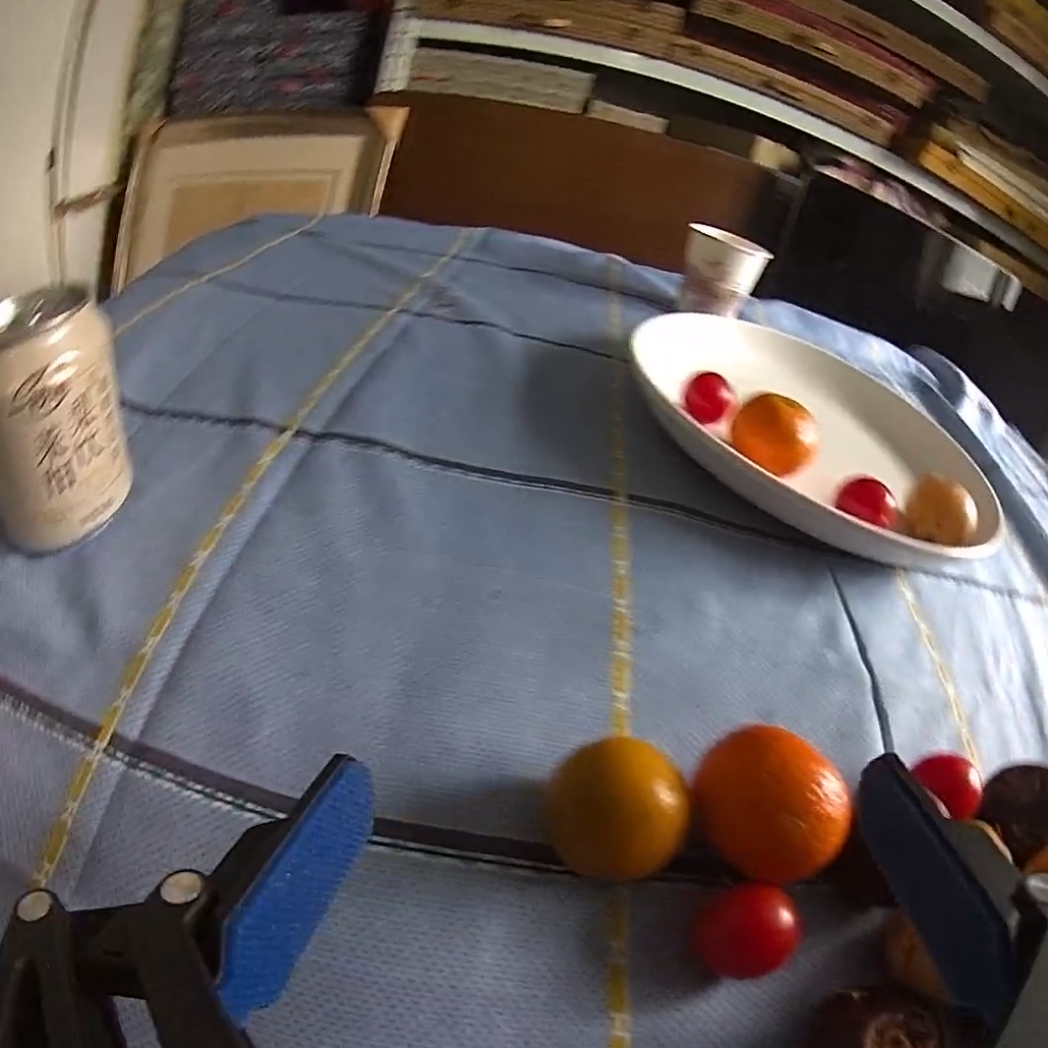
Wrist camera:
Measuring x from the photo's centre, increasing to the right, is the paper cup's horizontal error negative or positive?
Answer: positive
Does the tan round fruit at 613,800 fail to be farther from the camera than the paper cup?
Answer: yes
